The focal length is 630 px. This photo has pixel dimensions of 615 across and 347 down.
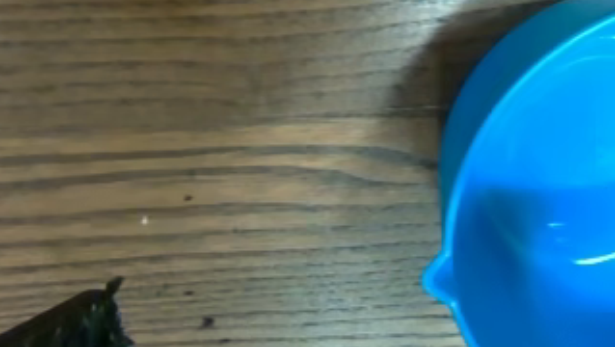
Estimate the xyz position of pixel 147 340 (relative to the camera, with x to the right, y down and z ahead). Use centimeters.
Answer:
(-4.0, 4.2, 17.7)

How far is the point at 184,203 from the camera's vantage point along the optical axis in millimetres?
161

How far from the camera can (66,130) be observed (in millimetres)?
158

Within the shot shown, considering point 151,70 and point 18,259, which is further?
point 18,259

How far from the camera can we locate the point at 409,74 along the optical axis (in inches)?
5.64

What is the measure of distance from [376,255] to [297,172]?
0.030 m

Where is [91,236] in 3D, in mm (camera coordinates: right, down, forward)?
(-51, 14, 167)

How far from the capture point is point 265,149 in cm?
15.4

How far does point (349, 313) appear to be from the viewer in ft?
0.553

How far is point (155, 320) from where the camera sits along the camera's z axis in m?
0.175

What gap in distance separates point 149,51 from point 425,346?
4.01 inches

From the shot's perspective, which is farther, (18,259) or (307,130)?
(18,259)

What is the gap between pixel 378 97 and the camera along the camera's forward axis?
0.480 ft

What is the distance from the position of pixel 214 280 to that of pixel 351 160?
0.047 meters

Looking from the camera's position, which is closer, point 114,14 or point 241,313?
point 114,14

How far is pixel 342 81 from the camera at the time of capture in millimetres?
146

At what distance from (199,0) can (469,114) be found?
6.7cm

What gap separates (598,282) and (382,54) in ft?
0.255

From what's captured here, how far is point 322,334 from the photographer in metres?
0.172

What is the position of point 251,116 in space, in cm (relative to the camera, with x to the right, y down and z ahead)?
(-1.2, -1.4, 15.1)
